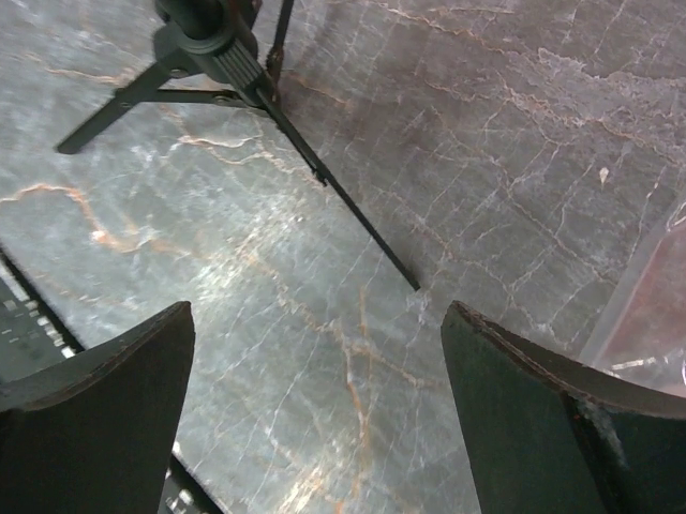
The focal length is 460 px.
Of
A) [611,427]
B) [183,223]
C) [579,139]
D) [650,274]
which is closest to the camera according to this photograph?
[611,427]

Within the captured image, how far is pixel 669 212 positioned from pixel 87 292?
265mm

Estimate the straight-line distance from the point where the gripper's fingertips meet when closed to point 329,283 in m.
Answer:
0.060

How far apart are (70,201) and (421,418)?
200mm

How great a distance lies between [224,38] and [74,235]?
0.462 ft

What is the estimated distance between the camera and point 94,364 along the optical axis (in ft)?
0.298

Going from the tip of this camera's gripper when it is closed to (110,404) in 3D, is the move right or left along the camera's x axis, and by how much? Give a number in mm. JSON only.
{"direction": "left", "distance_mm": 37}

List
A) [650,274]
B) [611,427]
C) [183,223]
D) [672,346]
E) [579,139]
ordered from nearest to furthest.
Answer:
1. [611,427]
2. [672,346]
3. [650,274]
4. [579,139]
5. [183,223]

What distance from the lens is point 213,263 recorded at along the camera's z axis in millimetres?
217

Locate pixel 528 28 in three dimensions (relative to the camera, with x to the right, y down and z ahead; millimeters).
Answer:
(80, -99, 204)

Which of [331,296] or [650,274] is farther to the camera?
[331,296]

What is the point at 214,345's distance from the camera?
214 mm

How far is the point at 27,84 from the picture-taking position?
23.5 cm

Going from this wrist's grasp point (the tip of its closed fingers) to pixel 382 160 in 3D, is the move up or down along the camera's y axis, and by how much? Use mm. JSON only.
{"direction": "up", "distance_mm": 61}

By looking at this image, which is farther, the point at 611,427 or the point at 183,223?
the point at 183,223

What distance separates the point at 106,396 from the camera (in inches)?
3.39

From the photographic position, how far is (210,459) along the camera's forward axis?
8.34 inches

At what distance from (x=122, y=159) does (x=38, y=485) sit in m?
0.192

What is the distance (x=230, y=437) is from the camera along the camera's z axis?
211 millimetres

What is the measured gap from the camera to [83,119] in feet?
0.754

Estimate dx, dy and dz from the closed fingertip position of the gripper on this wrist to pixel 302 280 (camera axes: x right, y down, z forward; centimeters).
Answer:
(-1.0, -0.7, 6.1)

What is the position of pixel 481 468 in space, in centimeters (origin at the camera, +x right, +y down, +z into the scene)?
(3.4, 5.2, 11.5)

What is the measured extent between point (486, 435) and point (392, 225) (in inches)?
4.40

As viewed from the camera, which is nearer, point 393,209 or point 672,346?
point 672,346

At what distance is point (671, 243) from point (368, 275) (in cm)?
11.6

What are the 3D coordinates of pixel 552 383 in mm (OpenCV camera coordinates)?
(37, 23, 83)

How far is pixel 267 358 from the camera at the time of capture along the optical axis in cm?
21.1
